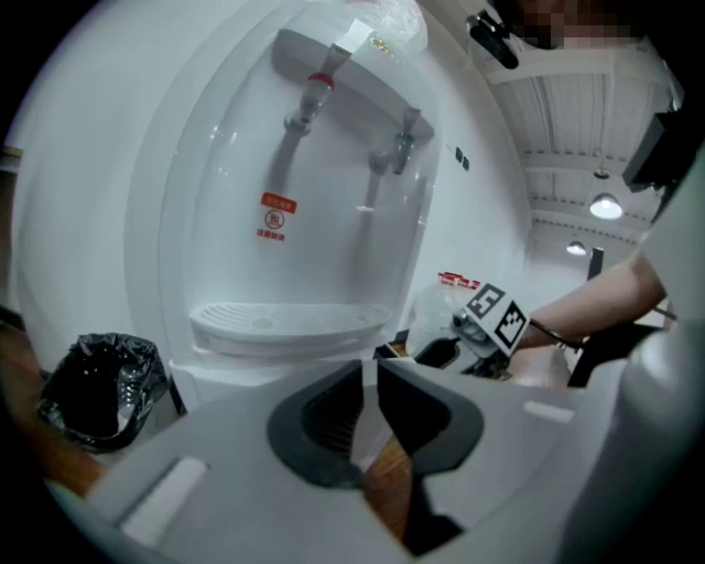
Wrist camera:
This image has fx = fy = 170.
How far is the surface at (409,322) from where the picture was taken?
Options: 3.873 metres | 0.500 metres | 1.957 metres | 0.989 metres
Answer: 0.989 metres
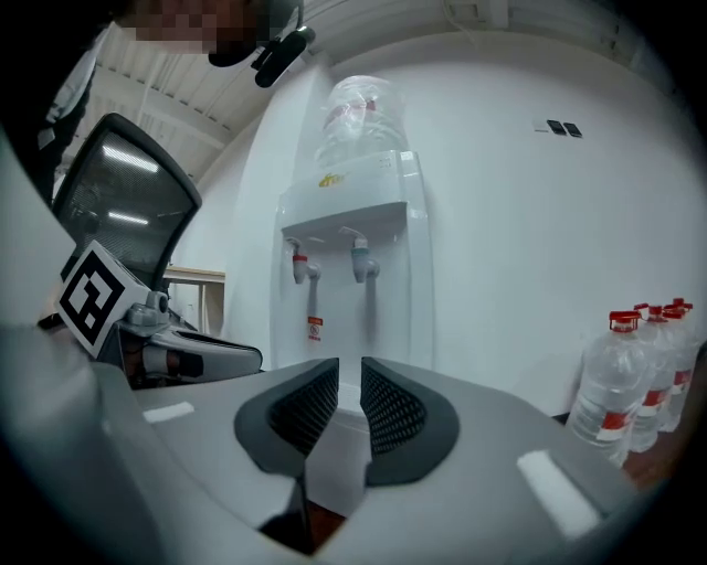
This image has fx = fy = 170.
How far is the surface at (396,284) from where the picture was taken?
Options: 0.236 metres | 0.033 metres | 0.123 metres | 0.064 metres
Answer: 0.236 metres
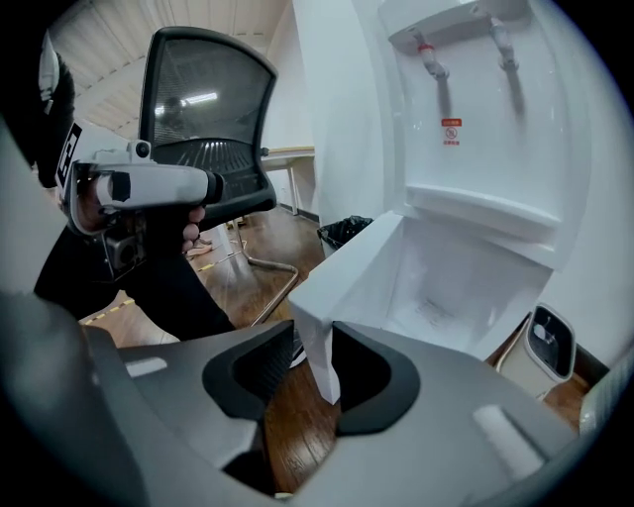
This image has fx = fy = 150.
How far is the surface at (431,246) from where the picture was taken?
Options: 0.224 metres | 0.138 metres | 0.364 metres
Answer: 0.224 metres
